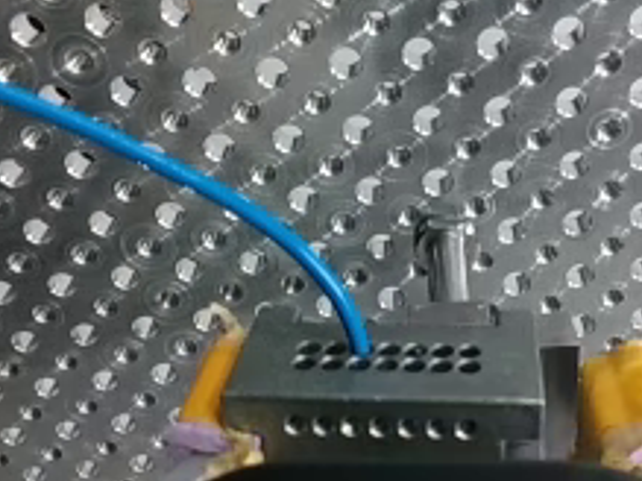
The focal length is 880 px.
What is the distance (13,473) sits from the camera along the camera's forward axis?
336mm

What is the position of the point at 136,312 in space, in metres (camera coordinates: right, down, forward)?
(-0.058, 0.023, 0.291)

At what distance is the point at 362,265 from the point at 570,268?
2.56 inches

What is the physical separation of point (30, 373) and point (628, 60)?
21.6cm

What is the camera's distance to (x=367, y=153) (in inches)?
9.95

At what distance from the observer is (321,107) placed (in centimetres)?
24.6

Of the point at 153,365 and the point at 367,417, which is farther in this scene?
the point at 153,365

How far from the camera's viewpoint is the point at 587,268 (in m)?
0.268

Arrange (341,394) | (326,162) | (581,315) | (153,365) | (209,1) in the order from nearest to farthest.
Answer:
(341,394) < (209,1) < (326,162) < (581,315) < (153,365)

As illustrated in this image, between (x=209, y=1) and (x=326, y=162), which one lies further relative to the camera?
(x=326, y=162)

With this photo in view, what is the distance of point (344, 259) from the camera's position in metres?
0.273

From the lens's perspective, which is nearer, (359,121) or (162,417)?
(359,121)

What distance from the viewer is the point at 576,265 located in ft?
0.882

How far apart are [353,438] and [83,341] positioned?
0.613 feet

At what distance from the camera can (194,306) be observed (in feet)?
0.943

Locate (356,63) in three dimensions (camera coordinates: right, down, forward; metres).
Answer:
(0.009, -0.048, 0.238)

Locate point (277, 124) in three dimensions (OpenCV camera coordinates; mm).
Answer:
(-12, -32, 250)

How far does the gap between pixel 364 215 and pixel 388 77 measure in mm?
45

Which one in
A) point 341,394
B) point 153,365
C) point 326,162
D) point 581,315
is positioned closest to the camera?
point 341,394

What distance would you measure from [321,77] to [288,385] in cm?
12.9

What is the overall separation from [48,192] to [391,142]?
0.332ft

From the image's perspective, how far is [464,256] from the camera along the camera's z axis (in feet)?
0.828

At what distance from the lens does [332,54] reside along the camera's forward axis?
237 mm
